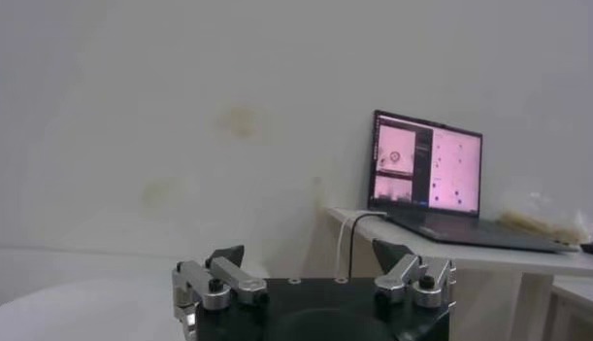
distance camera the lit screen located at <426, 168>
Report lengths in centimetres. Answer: ~86.0 centimeters
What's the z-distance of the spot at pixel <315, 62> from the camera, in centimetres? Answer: ~78.4 centimeters
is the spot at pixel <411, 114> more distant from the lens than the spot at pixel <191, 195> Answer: yes
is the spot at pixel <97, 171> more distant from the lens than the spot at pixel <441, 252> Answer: yes
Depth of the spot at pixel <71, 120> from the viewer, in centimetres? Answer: ~63.7 centimeters
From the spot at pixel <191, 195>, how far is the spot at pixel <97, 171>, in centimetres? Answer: ~19.3 centimeters
